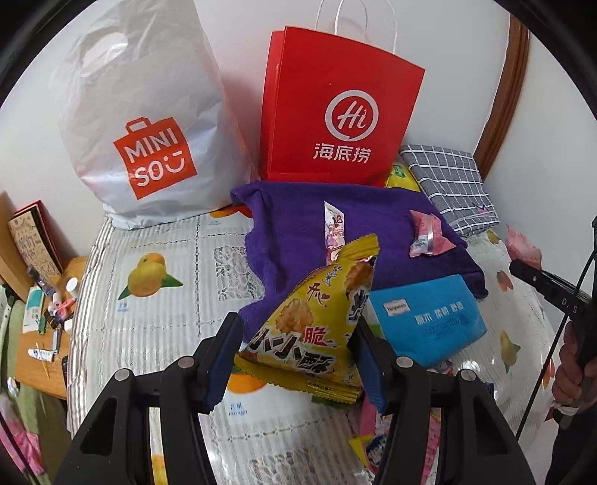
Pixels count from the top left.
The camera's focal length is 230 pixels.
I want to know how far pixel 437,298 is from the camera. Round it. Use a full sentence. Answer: From the lens, pixel 437,298 is about 20 cm away.
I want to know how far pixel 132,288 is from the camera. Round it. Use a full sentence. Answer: From the lens, pixel 132,288 is about 22 cm away.
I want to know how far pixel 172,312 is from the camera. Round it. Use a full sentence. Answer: From the lens, pixel 172,312 is about 22 cm away.
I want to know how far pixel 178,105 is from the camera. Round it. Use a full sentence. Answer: From the lens, pixel 178,105 is about 17 cm away.
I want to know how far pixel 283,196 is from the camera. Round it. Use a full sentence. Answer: From the lens, pixel 283,196 is about 34 cm away.
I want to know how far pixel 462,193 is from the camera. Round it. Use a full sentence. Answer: From the lens, pixel 462,193 is about 44 cm away.
